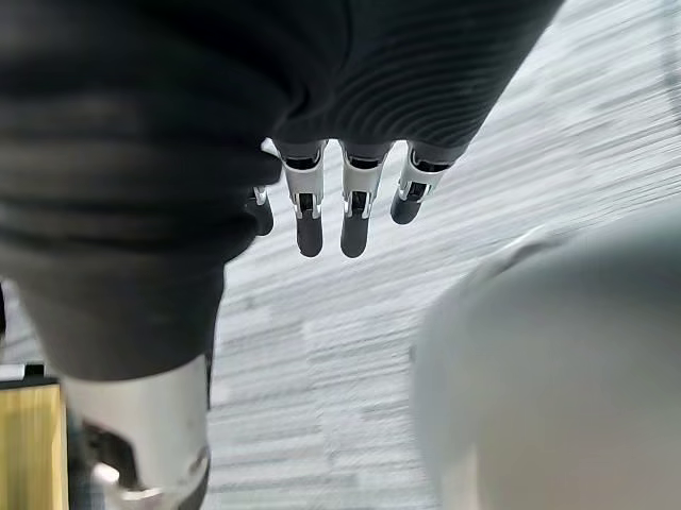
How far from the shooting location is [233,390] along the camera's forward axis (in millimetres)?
690

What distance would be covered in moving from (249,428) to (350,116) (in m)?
0.717

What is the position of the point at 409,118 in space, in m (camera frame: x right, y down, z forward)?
(0.017, -0.033, 0.071)

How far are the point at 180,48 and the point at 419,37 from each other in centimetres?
3.6

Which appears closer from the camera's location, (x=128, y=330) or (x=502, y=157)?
(x=128, y=330)

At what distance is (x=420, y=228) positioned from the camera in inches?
22.88

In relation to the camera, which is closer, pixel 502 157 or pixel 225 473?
pixel 502 157

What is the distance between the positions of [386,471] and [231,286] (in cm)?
48.3

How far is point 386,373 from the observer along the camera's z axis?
566 mm

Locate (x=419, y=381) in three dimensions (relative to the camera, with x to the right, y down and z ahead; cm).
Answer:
(14.9, 19.4, 54.1)

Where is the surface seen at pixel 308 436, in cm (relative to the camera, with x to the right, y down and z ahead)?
(-4.4, 32.0, 60.8)

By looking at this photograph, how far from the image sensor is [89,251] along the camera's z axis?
4.5cm

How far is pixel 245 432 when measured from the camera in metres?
0.664

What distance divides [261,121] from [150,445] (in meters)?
0.062

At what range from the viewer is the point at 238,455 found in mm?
663

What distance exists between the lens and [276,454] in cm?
63.0

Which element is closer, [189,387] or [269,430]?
[189,387]

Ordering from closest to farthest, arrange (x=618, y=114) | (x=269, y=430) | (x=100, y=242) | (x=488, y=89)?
(x=100, y=242), (x=488, y=89), (x=618, y=114), (x=269, y=430)

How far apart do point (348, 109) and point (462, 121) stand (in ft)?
0.096

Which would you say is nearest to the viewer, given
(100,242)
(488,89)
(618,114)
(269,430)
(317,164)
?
(100,242)

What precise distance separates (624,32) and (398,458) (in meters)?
0.796

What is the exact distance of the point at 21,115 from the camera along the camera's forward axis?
0.120 feet

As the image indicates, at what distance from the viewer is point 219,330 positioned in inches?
28.72
